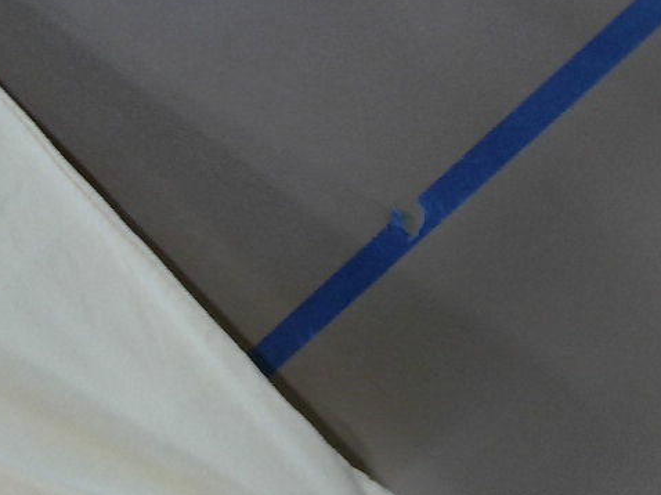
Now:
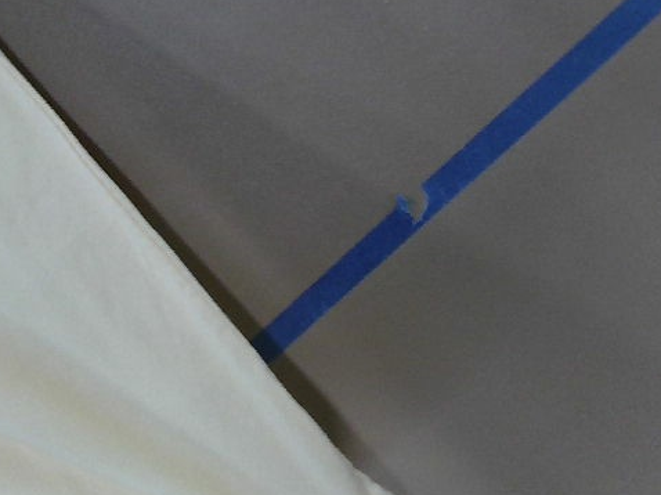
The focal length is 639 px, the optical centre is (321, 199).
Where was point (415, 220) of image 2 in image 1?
[411, 236]
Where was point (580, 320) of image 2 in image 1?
[589, 344]
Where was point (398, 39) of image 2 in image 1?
[392, 39]
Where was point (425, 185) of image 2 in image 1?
[421, 199]
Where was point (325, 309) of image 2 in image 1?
[313, 332]
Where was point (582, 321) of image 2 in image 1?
[592, 345]
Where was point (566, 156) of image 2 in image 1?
[574, 167]
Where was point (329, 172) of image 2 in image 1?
[318, 183]
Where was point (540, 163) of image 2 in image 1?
[545, 174]
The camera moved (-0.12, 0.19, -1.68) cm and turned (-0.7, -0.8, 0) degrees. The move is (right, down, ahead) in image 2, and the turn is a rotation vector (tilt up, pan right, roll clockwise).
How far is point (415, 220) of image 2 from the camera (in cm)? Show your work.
Match in image 1: (411, 236)
Lens distortion: small
Without the rotation = (411, 236) rotated by (0.7, 0.8, 0) degrees = (420, 228)
Shift in y = 228 - 220 = 8 px, too small to triangulate
Depth by eye ~ 21.0 cm
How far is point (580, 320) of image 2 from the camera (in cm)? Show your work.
Match in image 1: (589, 344)
Lens distortion: small
Without the rotation = (589, 344) rotated by (0.7, 0.8, 0) degrees = (599, 337)
Shift in x = 599 - 580 = 19 px
Pixels from centre = 599 - 321 = 278 px
Depth = (focal length * move right - pixels from centre * move ahead) / shift = (639 * (-0.12) - 278 * (-1.68)) / 19 = (-76.68 - (-467.04)) / 19 = 390.36 / 19 = 20.5 cm
